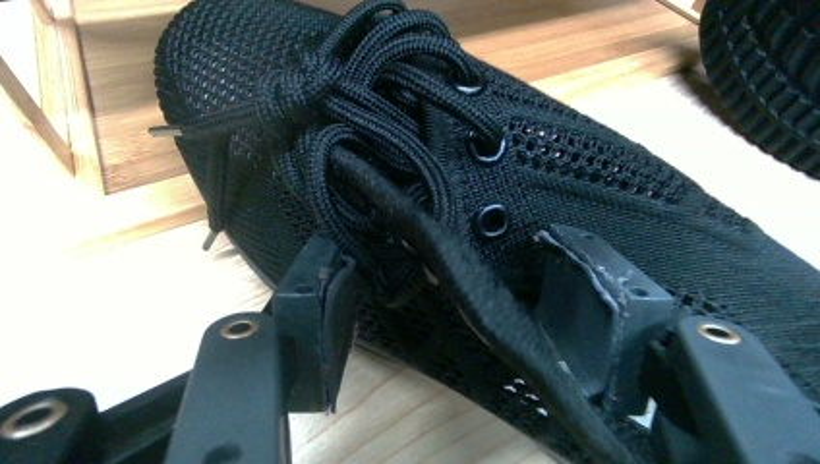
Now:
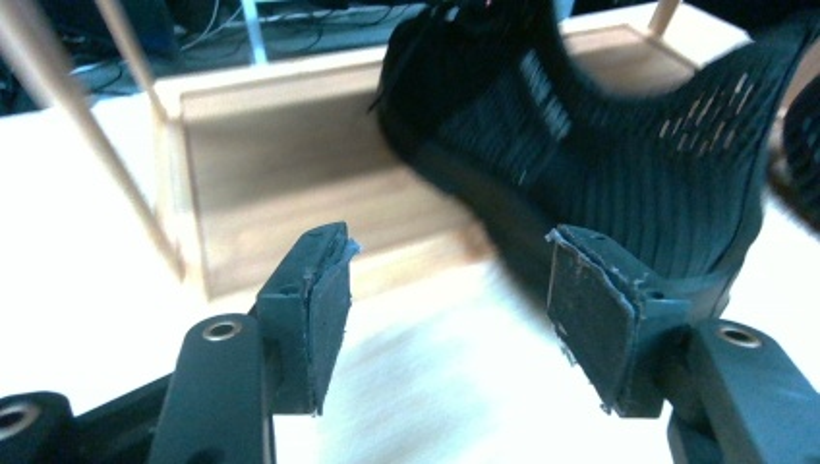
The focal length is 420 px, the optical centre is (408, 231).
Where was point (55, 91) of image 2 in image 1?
out of view
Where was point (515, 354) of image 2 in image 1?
hidden
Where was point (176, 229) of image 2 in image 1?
[67, 126]
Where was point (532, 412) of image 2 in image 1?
hidden
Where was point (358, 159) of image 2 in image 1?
hidden
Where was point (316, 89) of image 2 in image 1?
out of view
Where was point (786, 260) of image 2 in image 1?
[698, 148]
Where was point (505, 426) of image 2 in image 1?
hidden
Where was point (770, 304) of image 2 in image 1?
hidden
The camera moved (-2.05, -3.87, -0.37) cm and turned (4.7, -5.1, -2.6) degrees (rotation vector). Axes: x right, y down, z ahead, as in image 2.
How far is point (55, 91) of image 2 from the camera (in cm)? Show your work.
In image 1: out of view, so can't triangulate
Depth by eye ≈ 13.0 cm
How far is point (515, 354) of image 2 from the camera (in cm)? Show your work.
In image 1: hidden, so can't triangulate
Depth by eye ≈ 19.5 cm
